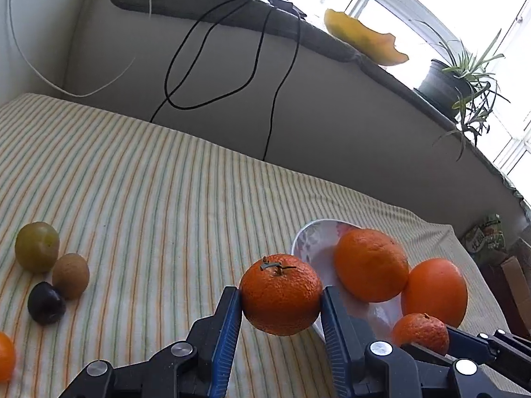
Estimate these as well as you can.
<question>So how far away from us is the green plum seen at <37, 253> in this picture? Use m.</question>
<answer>0.127 meters</answer>
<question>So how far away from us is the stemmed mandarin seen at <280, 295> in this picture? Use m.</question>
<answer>0.110 meters</answer>
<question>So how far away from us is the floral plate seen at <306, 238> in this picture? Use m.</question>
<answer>0.250 meters</answer>
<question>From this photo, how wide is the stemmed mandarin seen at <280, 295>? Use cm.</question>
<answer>3.3 centimeters</answer>
